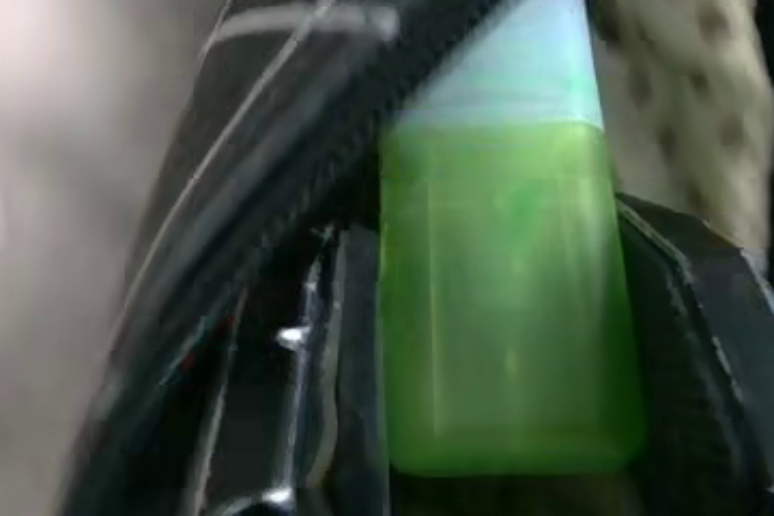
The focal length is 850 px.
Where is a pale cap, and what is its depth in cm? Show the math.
Location: (504, 271)
Opposite edges: (381, 229), (616, 208)
Size in the image = √((616 − 381)² + (229 − 208)²) = 236 px
Actual size ≈ 2.4 cm
Distance = focal length × actual size ÷ size in the image = 850 × 2.4 ÷ 236 = 8.6 cm
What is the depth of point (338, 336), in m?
0.07
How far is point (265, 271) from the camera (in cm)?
7.5
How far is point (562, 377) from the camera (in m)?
0.08
